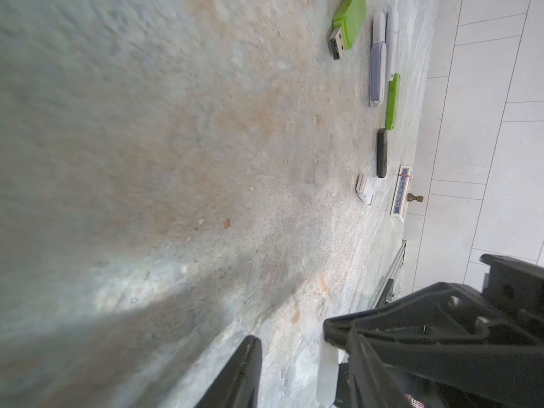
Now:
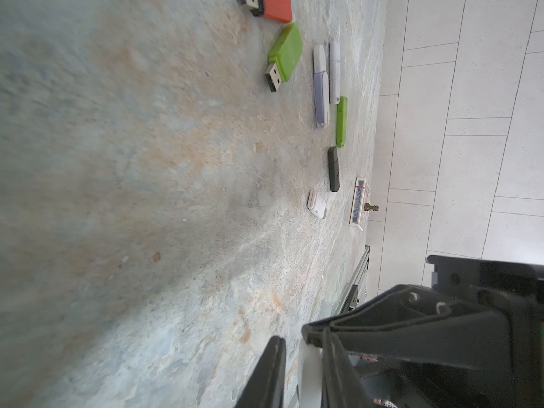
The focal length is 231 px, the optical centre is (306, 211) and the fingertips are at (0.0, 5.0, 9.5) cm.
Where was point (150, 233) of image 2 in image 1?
[223, 198]
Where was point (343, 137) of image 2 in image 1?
[393, 118]
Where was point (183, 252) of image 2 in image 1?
[248, 222]
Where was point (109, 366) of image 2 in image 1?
[184, 328]
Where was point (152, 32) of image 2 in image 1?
out of view
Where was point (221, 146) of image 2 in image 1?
[286, 114]
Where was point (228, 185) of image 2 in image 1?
[290, 157]
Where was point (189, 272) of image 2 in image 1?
[253, 244]
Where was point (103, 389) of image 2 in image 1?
[178, 350]
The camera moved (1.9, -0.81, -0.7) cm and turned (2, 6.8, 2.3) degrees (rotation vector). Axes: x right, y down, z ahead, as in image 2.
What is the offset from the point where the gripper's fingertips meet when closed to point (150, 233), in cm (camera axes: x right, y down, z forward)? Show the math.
Same point in image 1: (223, 198)
Lens distortion: small
Without the rotation = (223, 198) rotated by (-2, -6.8, -2.3) degrees = (190, 210)
Disparity in x = 190 − 150 = 40 px
Pixels from centre = 190 − 306 = -116 px
Depth = (focal length × move right − pixels from centre × move ahead) / disparity = (231 × 1.9 − (-116) × (-0.7)) / 40 = (438.9 − 81.2) / 40 = 357.7 / 40 = 8.9 cm
Right of the camera = (x − centre x) × depth / focal length = (150 − 306) × 8.9 / 231 = -6.0 cm
Down from the camera = (y − centre y) × depth / focal length = (233 − 211) × 8.9 / 231 = 0.8 cm
From the fingertips = (right, down, depth) − fingertips = (-6.0, 0.8, 8.9) − (0.0, 5.0, 9.5) = (-6.0, -4.2, -0.6) cm
Between the fingers? no
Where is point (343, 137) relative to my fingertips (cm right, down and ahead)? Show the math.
Same point in image 1: (393, 118)
Lens distortion: small
Without the rotation = (393, 118) rotated by (-2, -6.8, -2.3) degrees = (359, 128)
Disparity in x = 359 − 343 = 16 px
Pixels from centre = 359 − 306 = 53 px
Depth = (focal length × move right − pixels from centre × move ahead) / disparity = (231 × 1.9 − 53 × (-0.7)) / 16 = (438.9 − (-37.1)) / 16 = 476 / 16 = 29.8 cm
Right of the camera ≈ 4.9 cm
Down from the camera ≈ -9.0 cm
From the fingertips = (right, down, depth) − fingertips = (4.9, -9.0, 29.8) − (0.0, 5.0, 9.5) = (4.9, -14.0, 20.3) cm
Between the fingers? no
